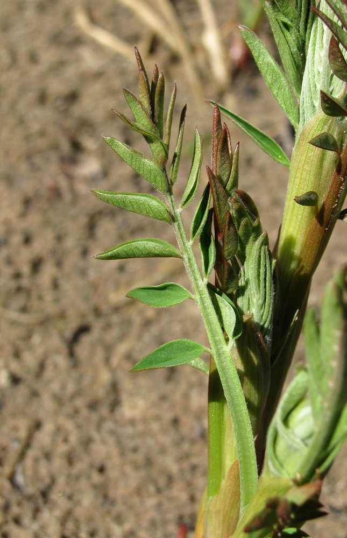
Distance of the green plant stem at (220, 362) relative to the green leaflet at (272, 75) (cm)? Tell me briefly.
4.6 cm or so.
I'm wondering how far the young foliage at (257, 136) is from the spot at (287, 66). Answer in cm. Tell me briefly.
~1.3 cm
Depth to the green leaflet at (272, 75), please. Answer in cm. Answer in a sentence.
The green leaflet at (272, 75) sits about 13.5 cm away.
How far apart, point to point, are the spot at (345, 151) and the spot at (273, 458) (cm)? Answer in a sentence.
It comes to 5.3 cm.
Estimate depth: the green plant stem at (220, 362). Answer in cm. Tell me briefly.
Close to 12.4 cm.
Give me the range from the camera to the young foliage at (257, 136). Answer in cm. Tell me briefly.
Looks like 14.0 cm.
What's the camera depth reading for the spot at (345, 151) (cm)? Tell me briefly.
Looks like 12.6 cm.
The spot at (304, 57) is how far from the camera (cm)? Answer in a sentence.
It's roughly 13.2 cm from the lens.
